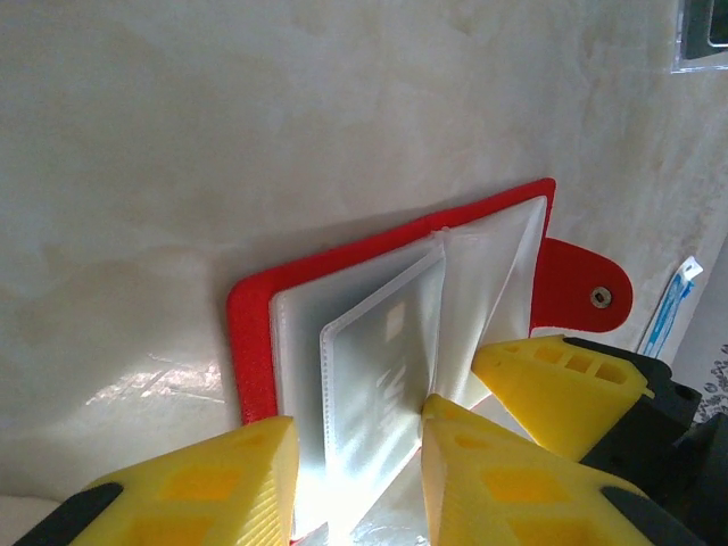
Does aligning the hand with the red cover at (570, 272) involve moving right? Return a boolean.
true
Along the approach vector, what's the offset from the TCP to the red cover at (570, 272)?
11.7 centimeters in the pointing direction.
